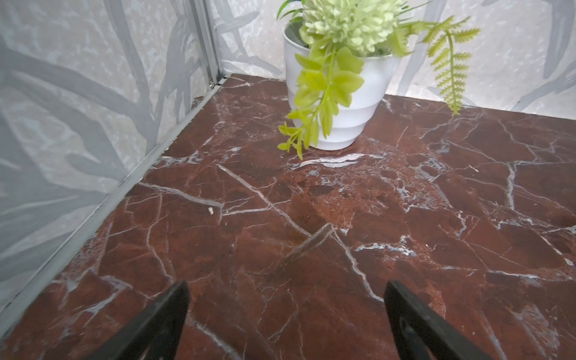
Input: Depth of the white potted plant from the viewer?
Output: roughly 13.3 cm
